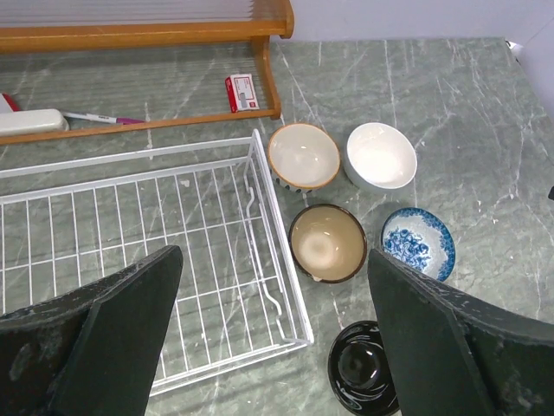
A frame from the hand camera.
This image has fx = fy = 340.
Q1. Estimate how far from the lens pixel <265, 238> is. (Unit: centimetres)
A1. about 51.2 cm

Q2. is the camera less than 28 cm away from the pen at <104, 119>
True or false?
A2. false

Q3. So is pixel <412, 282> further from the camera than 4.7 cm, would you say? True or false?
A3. true

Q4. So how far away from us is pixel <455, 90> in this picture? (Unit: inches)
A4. about 27.7 in

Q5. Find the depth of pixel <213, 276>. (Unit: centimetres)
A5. about 47.6 cm

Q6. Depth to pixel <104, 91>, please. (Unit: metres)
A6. about 0.545 m

